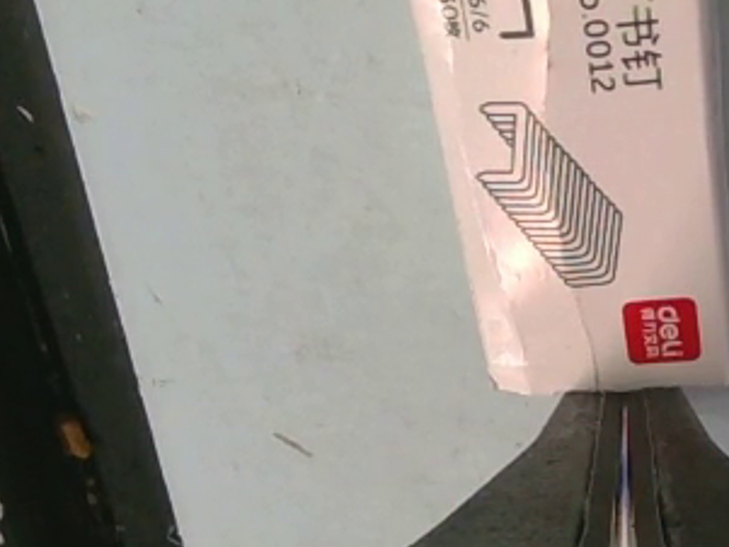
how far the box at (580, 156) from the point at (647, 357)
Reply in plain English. The real-world distance between the box at (580, 156) and the point at (647, 357) is approximately 2.6 cm.
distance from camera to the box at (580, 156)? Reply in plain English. Looking through the camera, the box at (580, 156) is about 10.9 cm away.
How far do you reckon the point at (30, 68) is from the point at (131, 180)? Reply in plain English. The actual distance between the point at (30, 68) and the point at (131, 180) is close to 3.1 cm.
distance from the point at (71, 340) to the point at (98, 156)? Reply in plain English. Going straight from the point at (71, 340) to the point at (98, 156) covers 6.1 cm.
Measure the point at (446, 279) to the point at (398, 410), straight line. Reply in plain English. A string stretched from the point at (446, 279) to the point at (398, 410) would measure 2.8 cm.
